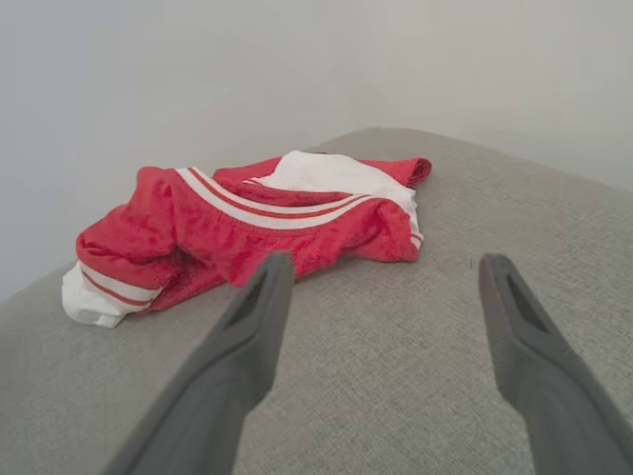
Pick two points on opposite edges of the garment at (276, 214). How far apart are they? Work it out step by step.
True size ≈ 25.5 cm
Endpoints: (77, 259), (420, 183)
Size in the image = √((420 - 77)² + (259 - 183)²) = 351 px
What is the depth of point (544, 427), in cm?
7.4
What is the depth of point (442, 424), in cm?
20.9
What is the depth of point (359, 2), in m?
0.77
